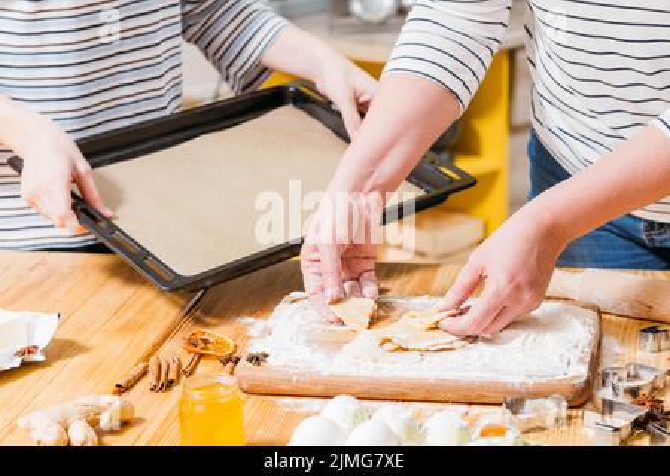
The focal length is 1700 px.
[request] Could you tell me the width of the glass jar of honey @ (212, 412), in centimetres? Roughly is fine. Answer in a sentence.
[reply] Edge to edge, the glass jar of honey @ (212, 412) spans 6 centimetres.
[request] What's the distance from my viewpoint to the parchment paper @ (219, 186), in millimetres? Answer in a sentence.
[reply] The estimated depth of the parchment paper @ (219, 186) from the camera is 1909 millimetres.
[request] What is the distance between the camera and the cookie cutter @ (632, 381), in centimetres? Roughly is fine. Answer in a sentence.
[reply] Measured from the camera, the cookie cutter @ (632, 381) is 158 centimetres away.
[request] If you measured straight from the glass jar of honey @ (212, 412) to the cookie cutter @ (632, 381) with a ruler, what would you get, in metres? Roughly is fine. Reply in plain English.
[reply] Straight-line distance, the glass jar of honey @ (212, 412) to the cookie cutter @ (632, 381): 0.40 metres.
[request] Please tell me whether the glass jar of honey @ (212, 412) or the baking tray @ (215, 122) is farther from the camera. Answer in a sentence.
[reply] Out of the glass jar of honey @ (212, 412) and the baking tray @ (215, 122), the one further from the camera is the baking tray.
